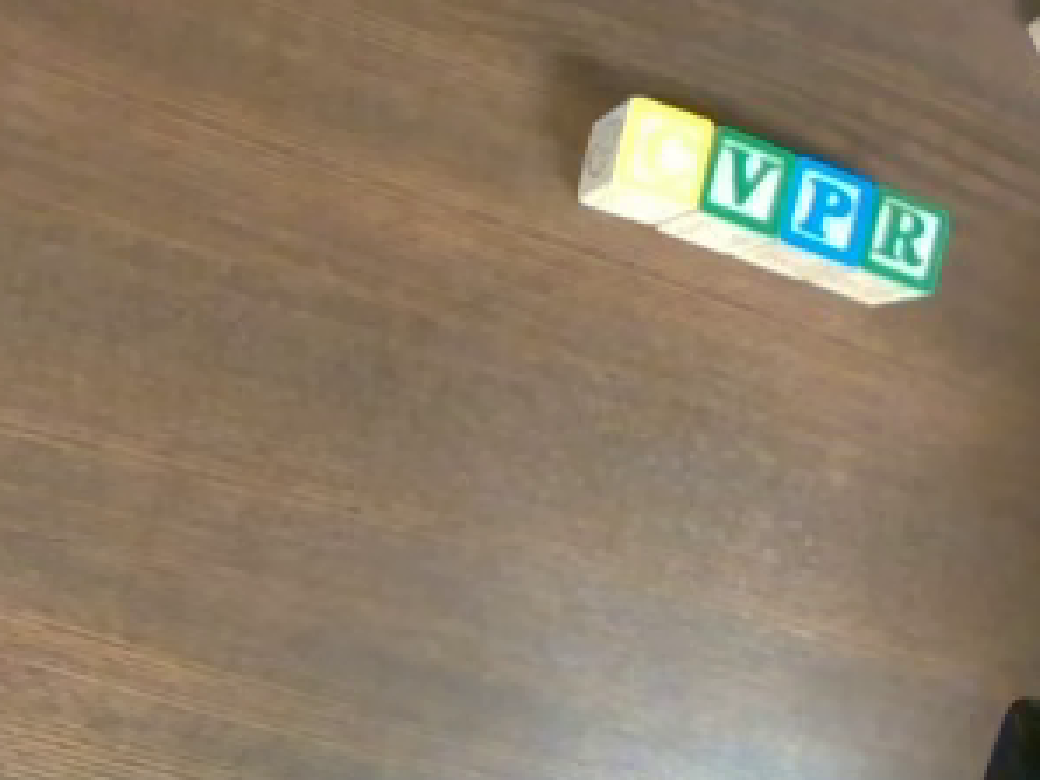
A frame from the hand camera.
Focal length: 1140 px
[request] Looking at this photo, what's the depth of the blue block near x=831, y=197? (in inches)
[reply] Roughly 14.7 inches
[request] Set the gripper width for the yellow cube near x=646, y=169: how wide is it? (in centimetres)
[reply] Roughly 3.8 centimetres
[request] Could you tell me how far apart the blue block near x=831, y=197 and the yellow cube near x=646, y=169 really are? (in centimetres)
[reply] Roughly 6.5 centimetres
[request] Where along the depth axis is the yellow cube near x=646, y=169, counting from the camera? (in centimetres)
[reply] Roughly 36.1 centimetres
